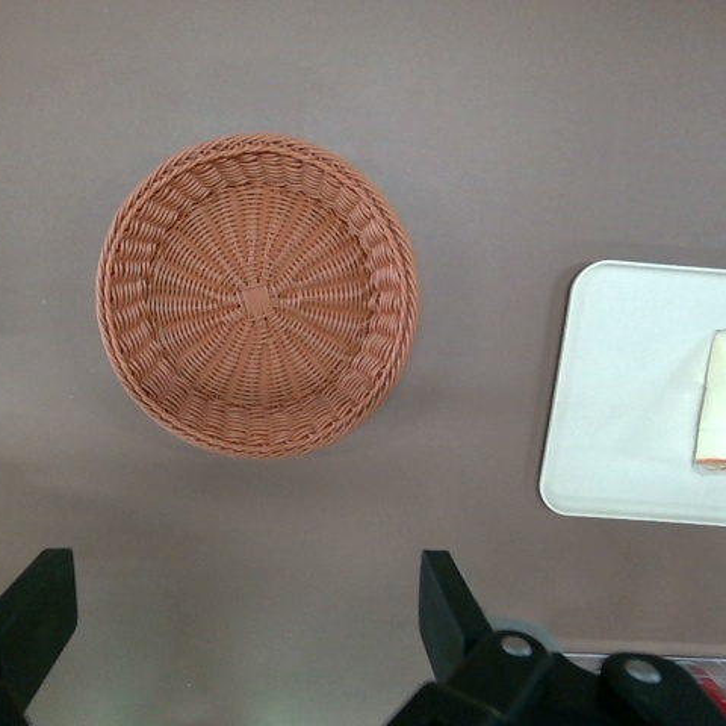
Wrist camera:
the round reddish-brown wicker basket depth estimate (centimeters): 57
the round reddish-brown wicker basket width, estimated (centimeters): 29
